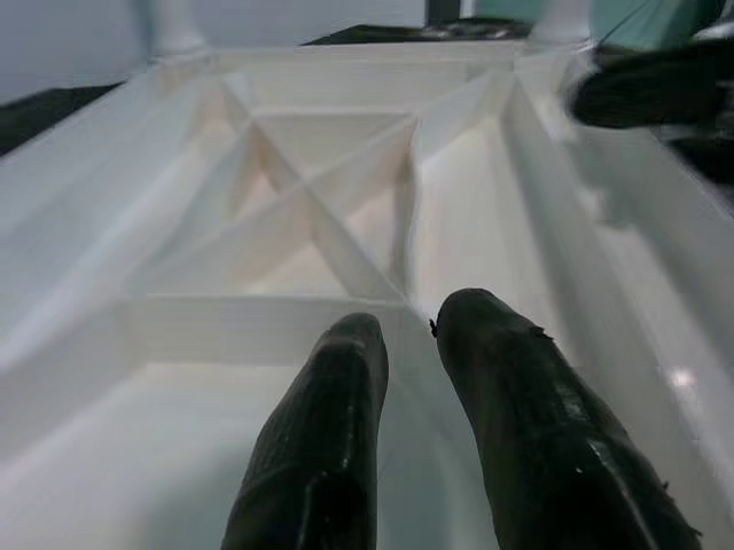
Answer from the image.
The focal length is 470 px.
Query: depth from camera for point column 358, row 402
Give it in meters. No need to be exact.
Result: 0.07 m.
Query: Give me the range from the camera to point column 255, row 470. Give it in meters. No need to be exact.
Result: 0.06 m.
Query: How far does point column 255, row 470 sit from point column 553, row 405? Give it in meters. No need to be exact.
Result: 0.04 m.
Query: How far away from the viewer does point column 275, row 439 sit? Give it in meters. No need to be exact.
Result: 0.06 m.
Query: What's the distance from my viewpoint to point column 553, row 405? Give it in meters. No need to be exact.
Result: 0.06 m.
